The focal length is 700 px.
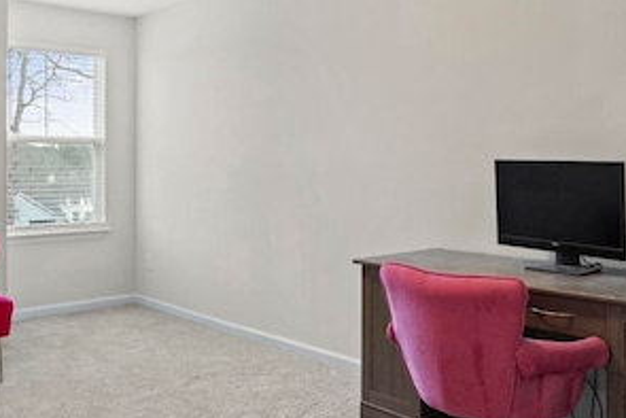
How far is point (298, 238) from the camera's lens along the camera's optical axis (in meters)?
4.84

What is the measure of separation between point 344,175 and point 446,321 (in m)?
2.12

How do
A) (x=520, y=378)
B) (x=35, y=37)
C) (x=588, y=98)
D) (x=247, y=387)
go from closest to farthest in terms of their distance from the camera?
(x=520, y=378) < (x=588, y=98) < (x=247, y=387) < (x=35, y=37)

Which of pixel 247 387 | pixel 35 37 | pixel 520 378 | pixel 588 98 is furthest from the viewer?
pixel 35 37

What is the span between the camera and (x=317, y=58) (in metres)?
4.61

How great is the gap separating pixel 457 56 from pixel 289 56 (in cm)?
142

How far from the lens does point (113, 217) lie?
635cm

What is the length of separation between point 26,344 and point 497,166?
362 centimetres

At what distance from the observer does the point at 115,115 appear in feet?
20.7

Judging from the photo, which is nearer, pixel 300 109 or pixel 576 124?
pixel 576 124

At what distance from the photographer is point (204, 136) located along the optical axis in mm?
5627

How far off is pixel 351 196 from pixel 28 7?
3352mm

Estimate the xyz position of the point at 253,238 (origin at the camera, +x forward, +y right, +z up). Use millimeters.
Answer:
(5208, -445, -212)

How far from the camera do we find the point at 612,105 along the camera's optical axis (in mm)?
3192

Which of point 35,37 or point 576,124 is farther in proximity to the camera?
point 35,37

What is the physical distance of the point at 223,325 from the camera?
18.0 feet

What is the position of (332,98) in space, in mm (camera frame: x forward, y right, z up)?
(4525, 121, 725)

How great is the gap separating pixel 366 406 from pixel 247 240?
2.05 meters

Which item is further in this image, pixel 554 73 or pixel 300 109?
pixel 300 109

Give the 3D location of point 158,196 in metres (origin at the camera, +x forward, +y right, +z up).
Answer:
(6.21, -1.39, 0.12)

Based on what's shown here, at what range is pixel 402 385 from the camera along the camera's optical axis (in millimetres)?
3335

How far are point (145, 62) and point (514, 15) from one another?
377cm

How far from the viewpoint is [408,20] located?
4.01m
